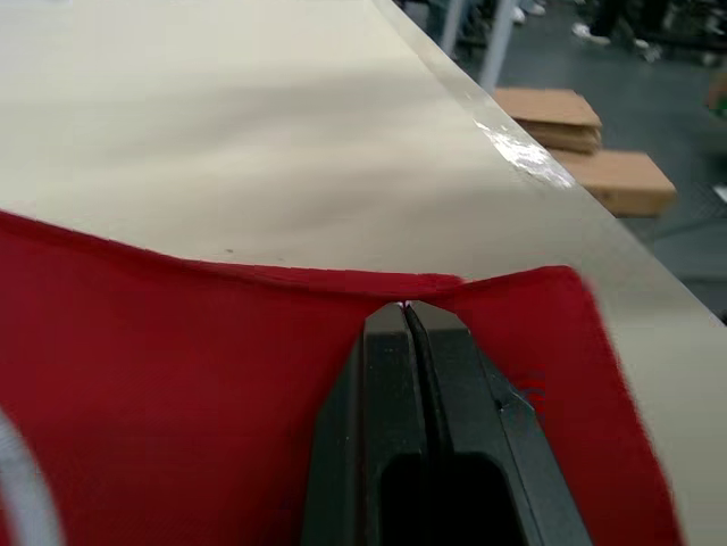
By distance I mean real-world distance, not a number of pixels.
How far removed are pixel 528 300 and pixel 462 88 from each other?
0.689 ft

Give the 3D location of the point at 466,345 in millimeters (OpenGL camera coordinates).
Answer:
(16, -11, -71)

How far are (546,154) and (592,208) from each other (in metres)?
0.04

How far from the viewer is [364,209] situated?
16.5cm

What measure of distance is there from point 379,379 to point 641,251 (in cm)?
14.0

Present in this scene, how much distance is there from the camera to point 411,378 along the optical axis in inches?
2.61

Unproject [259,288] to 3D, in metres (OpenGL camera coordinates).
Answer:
(-0.025, -0.003, -0.105)

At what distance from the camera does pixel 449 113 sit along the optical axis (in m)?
0.24

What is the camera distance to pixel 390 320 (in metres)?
0.08

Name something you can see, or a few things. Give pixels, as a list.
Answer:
- red fabric [170, 397]

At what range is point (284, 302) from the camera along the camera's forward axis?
0.337 feet

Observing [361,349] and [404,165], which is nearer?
[361,349]

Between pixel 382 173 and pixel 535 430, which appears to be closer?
pixel 535 430

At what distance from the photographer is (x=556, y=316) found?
9.7 cm

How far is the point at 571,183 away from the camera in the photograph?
0.20 m

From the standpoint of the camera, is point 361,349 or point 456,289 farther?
point 456,289

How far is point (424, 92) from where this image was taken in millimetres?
260

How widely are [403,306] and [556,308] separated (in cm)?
3.6
